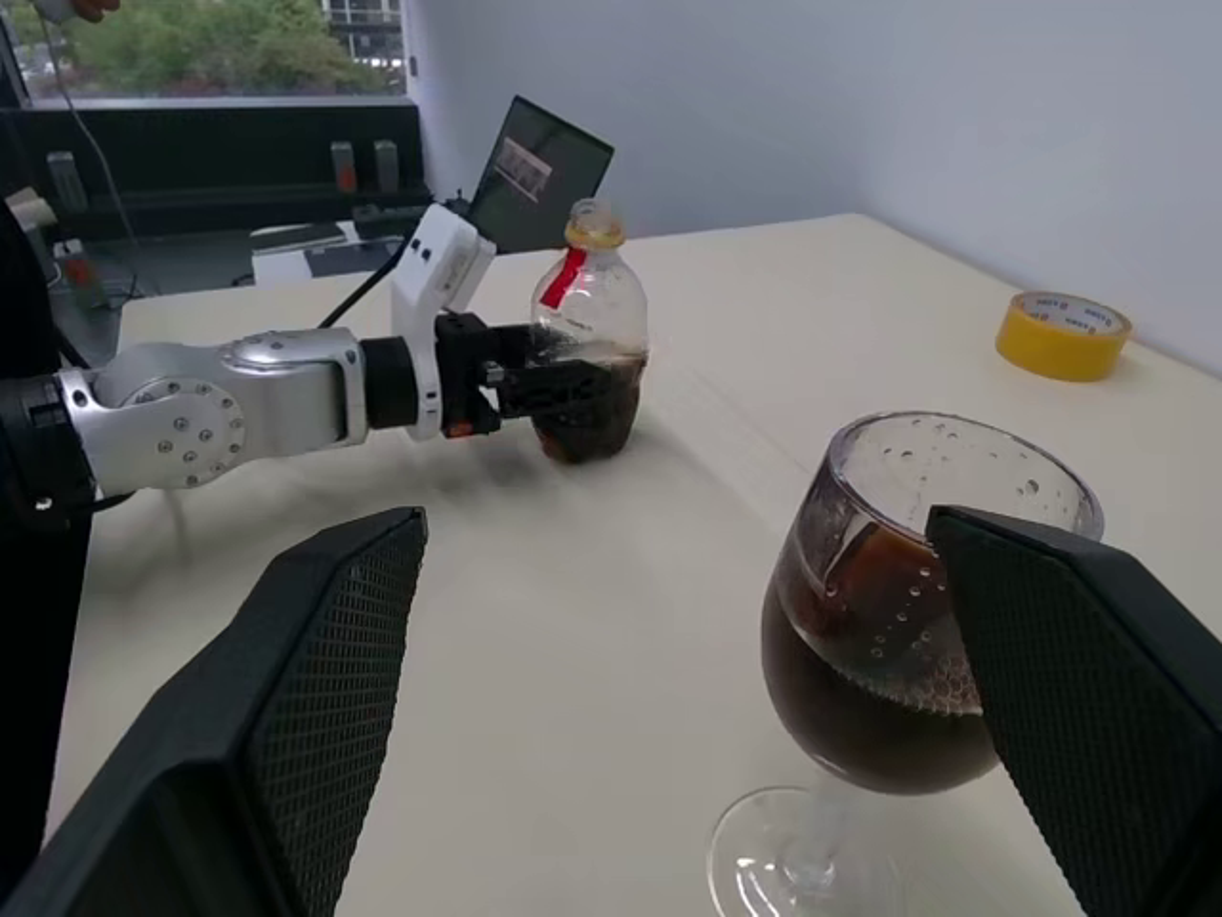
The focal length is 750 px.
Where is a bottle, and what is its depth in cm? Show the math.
Position in the image: (592, 310)
Opposite edges: (590, 201), (590, 459)
Size in the image = 459 - 201 = 258 px
Physical size ≈ 15.1 cm
Depth = focal length · physical size / size in the image = 750 · 15.1 / 258 = 43.9 cm
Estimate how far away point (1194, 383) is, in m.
0.62
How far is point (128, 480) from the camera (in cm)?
32.8
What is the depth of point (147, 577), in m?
0.38
